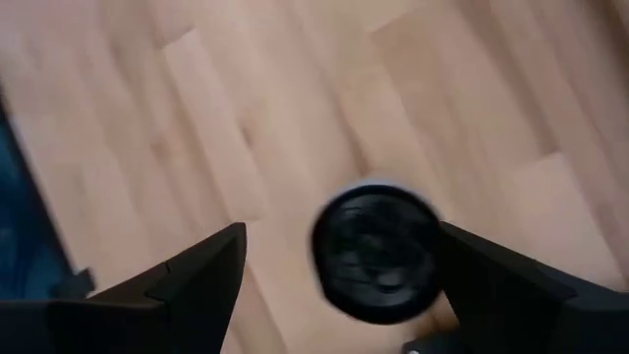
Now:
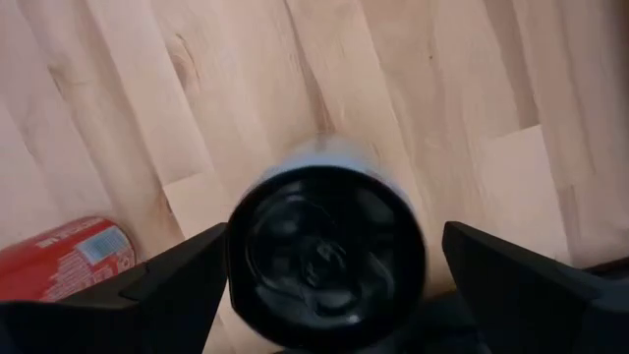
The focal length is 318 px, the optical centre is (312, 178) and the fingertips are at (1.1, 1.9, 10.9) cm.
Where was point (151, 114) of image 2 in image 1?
[225, 170]
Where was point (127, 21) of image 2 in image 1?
[209, 104]
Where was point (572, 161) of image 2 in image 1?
[600, 182]
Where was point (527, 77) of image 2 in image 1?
[540, 112]
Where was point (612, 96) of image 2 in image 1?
out of view
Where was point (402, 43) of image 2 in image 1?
[425, 97]
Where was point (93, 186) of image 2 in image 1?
[181, 233]
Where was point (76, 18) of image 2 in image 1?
[171, 108]
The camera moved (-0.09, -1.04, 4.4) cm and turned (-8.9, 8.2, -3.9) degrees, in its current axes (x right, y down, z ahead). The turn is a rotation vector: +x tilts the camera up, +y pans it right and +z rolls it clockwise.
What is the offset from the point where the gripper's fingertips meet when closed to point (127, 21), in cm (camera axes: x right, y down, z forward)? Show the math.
In image 1: (209, 104)
Lens distortion: small
With the camera's turn undone = (209, 104) rotated by (8.9, -8.2, 3.9) degrees = (156, 34)
Parallax in x = 156 − 127 = 29 px
Pixels from centre = 156 − 312 = -156 px
Depth = (focal length × move right − pixels from centre × move ahead) / parallax = (318 × (-0.09) − (-156) × 4.4) / 29 = (-28.62 − (-686.4)) / 29 = 657.78 / 29 = 22.7 cm
Right of the camera ≈ -13.4 cm
Down from the camera ≈ -11.4 cm
Offset = (right, down, depth) − fingertips = (-13.4, -11.4, 22.7) − (1.1, 1.9, 10.9) = (-14.5, -13.3, 11.8) cm
If I closed now, would that point be between the fingertips? no
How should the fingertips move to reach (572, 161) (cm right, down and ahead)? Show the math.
In image 1: (600, 182)
Lens distortion: small
With the camera's turn undone = (600, 182) rotated by (8.9, -8.2, 3.9) degrees = (528, 151)
Parallax in x = 528 − 572 = -44 px
Pixels from centre = 528 − 312 = 216 px
Depth = (focal length × move right − pixels from centre × move ahead) / parallax = (318 × (-0.09) − 216 × 4.4) / (-44) = (-28.62 − 950.4) / (-44) = -979.02 / (-44) = 22.3 cm
Right of the camera ≈ 18.5 cm
Down from the camera ≈ -1.2 cm
Offset = (right, down, depth) − fingertips = (18.5, -1.2, 22.3) − (1.1, 1.9, 10.9) = (17.4, -3.1, 11.4) cm
If I closed now, would that point be between the fingertips? no
